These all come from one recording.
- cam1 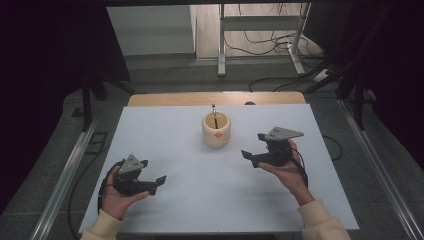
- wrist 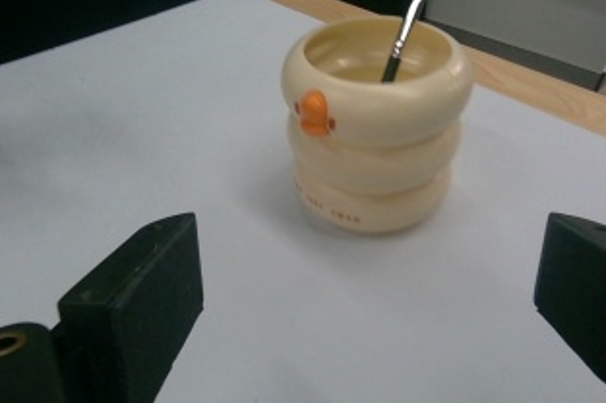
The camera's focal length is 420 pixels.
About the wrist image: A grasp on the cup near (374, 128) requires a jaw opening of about 3.7 in.
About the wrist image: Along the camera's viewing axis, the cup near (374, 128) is 7.8 in out.
